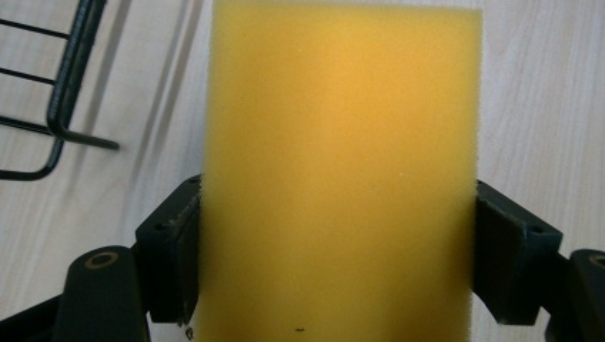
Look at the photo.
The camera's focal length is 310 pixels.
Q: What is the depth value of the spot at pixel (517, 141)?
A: Close to 15.2 cm.
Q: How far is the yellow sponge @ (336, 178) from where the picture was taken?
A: 6.9 cm from the camera.
